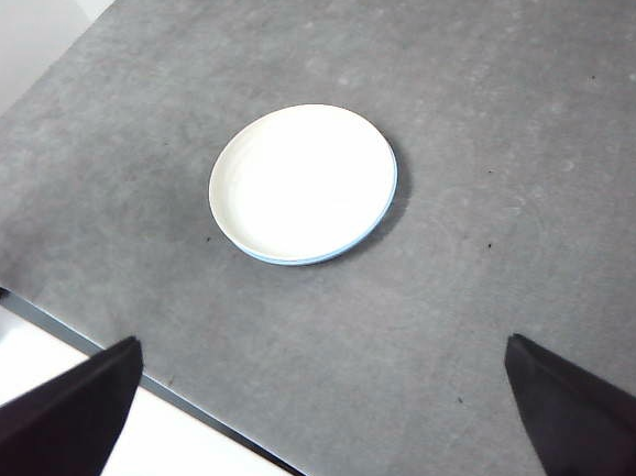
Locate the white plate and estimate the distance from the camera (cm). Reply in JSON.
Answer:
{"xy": [298, 180], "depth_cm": 55.7}

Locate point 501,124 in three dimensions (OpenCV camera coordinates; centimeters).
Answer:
(19.9, -12.3, 53.8)

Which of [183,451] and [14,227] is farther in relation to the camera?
[14,227]

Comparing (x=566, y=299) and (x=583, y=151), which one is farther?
(x=583, y=151)

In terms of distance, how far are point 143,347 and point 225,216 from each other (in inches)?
6.29

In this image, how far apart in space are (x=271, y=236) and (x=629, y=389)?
34.3 centimetres

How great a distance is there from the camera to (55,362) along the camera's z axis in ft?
1.73

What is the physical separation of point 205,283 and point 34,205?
296mm

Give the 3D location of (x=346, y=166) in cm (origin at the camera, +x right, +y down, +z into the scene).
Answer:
(3.1, -7.9, 54.4)

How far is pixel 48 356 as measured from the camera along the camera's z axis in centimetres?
53.1

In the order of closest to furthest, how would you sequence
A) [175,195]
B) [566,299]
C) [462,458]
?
[462,458] < [566,299] < [175,195]

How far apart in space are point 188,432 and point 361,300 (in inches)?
7.75

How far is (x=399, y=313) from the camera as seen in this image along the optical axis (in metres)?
0.46

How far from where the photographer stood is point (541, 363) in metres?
0.10

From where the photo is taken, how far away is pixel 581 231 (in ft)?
1.49

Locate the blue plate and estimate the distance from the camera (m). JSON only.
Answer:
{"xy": [386, 206], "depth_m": 0.506}

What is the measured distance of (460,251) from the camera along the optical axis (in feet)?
1.55

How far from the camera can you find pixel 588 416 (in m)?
0.09

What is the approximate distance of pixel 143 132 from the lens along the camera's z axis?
68.0cm
